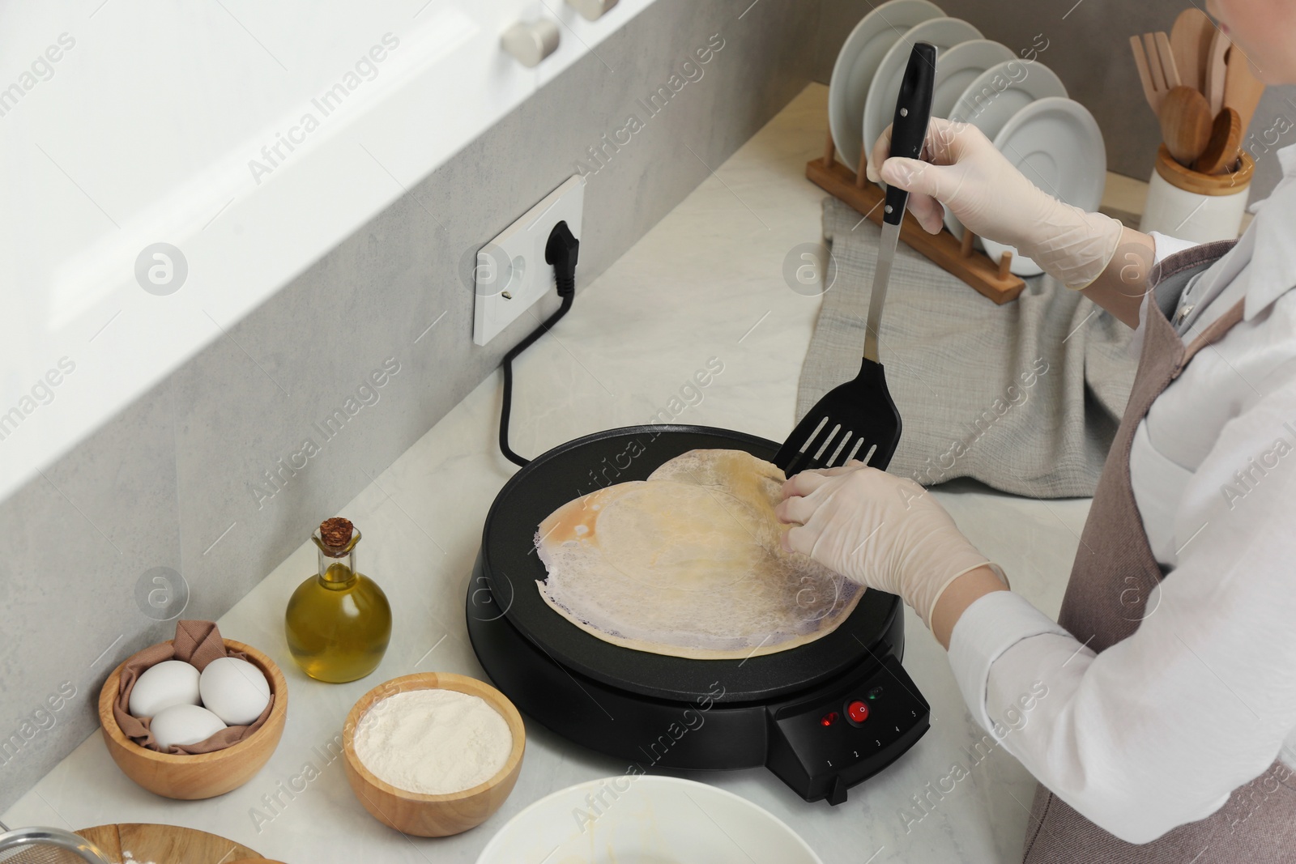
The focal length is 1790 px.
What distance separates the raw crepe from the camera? I'd estimate 4 ft.
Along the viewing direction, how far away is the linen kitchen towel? About 5 ft from the camera.
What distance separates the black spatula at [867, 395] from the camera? Roughly 4 ft from the viewpoint.
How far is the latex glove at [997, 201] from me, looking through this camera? I'd say 4 ft.
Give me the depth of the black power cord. About 5 ft from the camera.
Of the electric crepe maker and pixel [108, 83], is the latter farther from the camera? No
